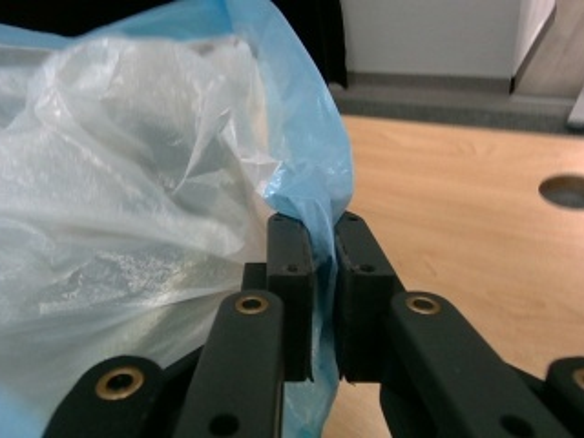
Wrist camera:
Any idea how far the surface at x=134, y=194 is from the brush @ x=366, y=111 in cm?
This photo doesn't show any brush.
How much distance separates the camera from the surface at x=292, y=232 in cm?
9.3 centimetres
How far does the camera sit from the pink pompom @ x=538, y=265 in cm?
This image doesn't seem to have a pink pompom in it.
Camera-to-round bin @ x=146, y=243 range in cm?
I don't see a round bin.
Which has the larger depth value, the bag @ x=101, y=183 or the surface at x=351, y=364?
the bag @ x=101, y=183
